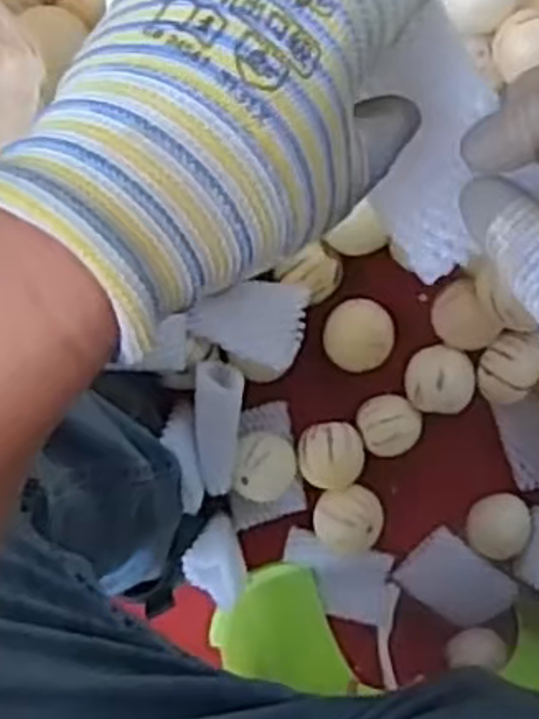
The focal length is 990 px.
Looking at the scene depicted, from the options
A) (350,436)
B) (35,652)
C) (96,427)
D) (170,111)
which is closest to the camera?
(170,111)

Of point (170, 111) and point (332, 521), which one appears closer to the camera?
point (170, 111)

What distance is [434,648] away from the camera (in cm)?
79.0

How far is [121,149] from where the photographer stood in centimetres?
22.8

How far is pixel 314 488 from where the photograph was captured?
0.755 m

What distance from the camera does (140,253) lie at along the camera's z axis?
0.743ft

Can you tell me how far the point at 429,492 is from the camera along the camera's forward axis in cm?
76.0

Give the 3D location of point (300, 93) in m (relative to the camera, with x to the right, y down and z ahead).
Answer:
(0.008, -0.064, 0.235)

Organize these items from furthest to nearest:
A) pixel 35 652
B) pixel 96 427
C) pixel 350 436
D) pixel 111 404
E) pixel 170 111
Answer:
1. pixel 350 436
2. pixel 111 404
3. pixel 96 427
4. pixel 35 652
5. pixel 170 111

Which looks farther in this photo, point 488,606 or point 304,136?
point 488,606

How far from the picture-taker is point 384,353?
724 mm

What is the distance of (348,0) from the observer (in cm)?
23.8

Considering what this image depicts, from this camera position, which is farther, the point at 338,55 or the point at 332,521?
the point at 332,521

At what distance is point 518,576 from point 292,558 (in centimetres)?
17.7

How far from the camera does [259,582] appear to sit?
76.4cm

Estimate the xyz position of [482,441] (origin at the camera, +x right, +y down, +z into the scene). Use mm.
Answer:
(166, 64, 760)

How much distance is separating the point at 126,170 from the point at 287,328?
0.469 meters

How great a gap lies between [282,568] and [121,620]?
369mm

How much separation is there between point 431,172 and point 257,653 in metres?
0.472

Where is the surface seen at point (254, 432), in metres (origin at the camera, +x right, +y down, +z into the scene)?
(-0.010, 0.052, 0.715)

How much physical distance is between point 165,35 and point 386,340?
500 mm

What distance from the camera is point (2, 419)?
23.0cm

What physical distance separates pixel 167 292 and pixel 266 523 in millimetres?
548
